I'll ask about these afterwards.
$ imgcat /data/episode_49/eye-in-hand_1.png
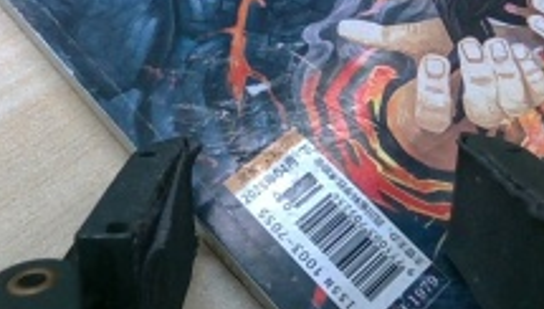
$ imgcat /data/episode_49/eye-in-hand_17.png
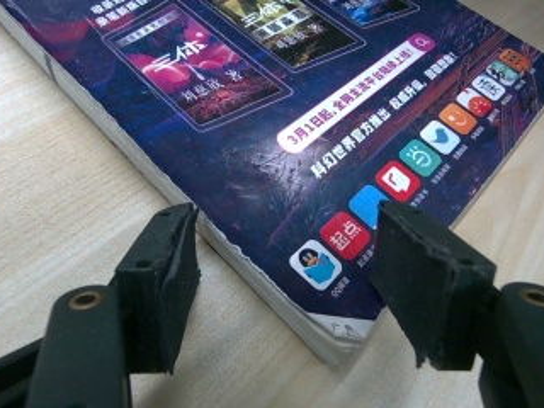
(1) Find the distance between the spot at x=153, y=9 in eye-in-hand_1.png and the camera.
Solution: Approximately 5.0 in
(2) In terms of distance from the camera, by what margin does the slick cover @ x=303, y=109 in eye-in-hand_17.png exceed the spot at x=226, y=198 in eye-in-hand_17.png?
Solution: Approximately 0.9 in
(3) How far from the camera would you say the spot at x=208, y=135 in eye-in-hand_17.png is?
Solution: Approximately 4.8 in
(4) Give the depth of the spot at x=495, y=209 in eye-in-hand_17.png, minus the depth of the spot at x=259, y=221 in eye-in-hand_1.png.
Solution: 1.7 in
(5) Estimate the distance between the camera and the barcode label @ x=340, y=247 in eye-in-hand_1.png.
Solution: Approximately 3.8 in
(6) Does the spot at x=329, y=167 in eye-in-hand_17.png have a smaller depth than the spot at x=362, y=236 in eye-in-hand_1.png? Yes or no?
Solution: No
